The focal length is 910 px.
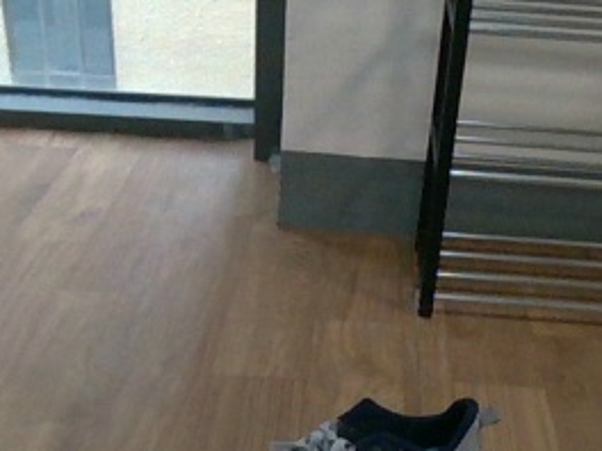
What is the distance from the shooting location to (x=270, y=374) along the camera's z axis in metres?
0.99

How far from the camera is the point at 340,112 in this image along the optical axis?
4.059 ft

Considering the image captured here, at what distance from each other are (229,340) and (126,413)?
170 mm

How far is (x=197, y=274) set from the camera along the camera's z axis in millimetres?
1203

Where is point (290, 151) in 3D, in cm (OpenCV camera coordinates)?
(-1.3, -9.9, 126.1)

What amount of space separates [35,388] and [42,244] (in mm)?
357

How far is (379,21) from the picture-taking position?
1.19 meters

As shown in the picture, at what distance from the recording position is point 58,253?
49.07 inches

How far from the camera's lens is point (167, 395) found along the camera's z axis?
37.40 inches

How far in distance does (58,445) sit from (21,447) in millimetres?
34

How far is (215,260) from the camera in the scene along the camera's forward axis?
1.24m

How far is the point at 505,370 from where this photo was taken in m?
0.99

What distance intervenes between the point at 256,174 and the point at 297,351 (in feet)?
1.77

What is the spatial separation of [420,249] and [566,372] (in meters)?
0.26

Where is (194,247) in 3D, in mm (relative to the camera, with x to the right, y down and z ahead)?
(-146, 32, 1274)

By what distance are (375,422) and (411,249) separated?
547mm

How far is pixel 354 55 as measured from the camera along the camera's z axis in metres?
1.21

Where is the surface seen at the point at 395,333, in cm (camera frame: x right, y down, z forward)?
(11.2, 12.9, 106.8)
